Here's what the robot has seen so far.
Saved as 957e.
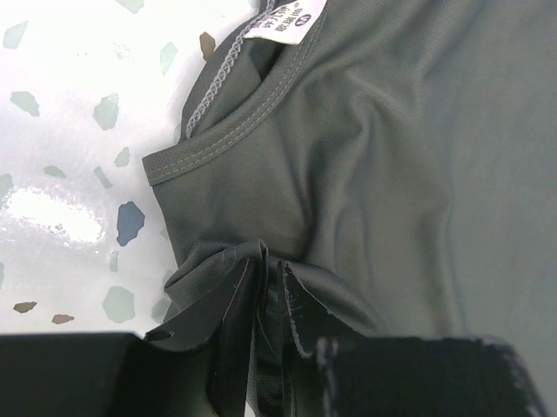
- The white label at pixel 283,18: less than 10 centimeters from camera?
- nope
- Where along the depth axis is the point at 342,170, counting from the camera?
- 17.1 centimeters
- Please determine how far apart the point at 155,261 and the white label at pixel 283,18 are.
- 13.0 centimeters
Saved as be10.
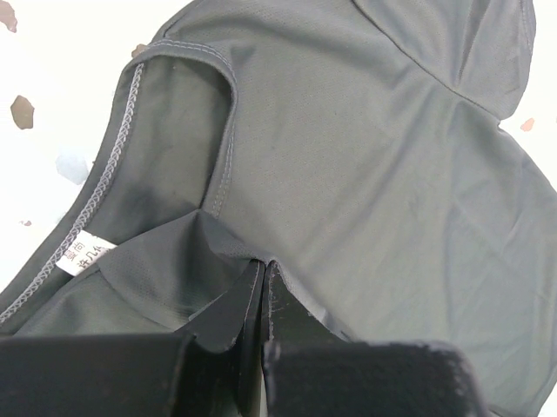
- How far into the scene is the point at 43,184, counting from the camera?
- 15.3 centimeters
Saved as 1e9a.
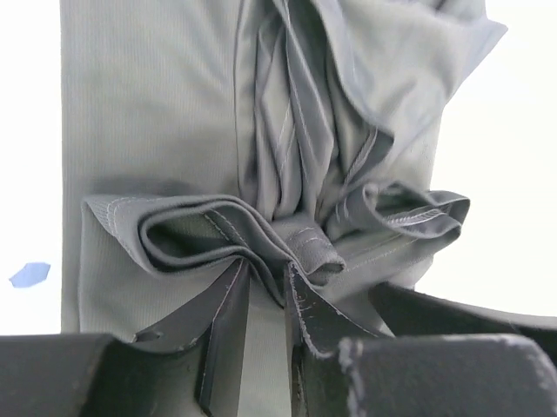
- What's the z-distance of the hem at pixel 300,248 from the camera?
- 15.5 centimeters
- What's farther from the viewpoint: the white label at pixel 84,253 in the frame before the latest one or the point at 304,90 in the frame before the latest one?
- the point at 304,90 in the frame before the latest one
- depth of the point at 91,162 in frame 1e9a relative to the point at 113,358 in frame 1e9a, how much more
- 10.2 centimeters
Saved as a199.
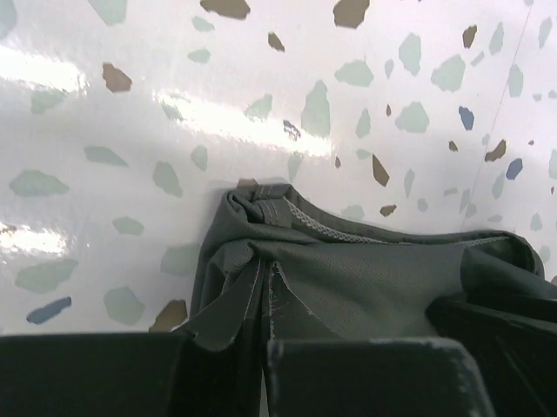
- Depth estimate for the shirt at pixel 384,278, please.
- 17.0 centimeters
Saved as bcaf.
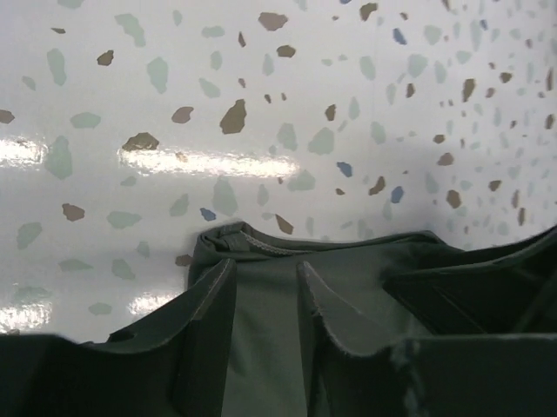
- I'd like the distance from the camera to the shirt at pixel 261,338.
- 22.8 centimeters
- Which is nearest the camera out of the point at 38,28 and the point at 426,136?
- the point at 38,28
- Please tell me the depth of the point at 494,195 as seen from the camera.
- 33.9 centimeters
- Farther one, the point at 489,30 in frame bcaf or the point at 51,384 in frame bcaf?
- the point at 489,30 in frame bcaf
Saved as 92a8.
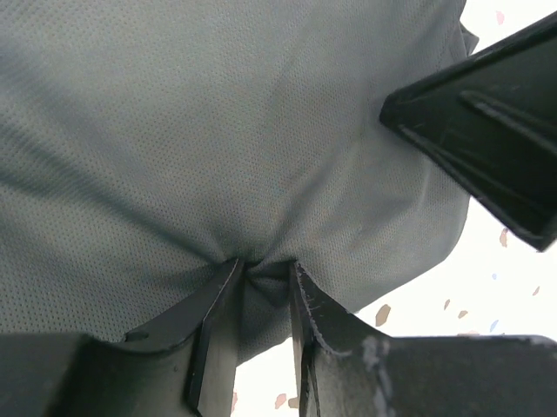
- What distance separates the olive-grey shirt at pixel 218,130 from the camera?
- 12.9 centimeters
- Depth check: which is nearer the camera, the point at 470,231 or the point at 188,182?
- the point at 188,182
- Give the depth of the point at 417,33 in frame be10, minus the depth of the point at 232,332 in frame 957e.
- 14.0 centimeters
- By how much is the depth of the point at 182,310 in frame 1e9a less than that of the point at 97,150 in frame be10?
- 7.0 centimeters
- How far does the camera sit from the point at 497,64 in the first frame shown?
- 20.9 centimeters
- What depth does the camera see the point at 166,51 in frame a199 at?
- 12.8 centimeters
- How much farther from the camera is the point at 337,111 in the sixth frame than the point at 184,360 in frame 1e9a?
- 9.2 centimeters
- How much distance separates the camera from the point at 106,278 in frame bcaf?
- 19.0 centimeters
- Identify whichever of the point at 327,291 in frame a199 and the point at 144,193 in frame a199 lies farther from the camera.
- the point at 327,291 in frame a199
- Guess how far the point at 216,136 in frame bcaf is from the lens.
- 21.1 centimeters
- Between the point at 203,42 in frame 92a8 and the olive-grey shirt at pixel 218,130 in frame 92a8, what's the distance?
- 3.1 centimeters
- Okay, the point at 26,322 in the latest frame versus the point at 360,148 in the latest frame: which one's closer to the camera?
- the point at 26,322 in the latest frame
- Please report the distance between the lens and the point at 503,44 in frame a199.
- 19.0 centimeters
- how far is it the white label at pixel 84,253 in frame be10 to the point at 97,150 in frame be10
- 5.1 centimeters
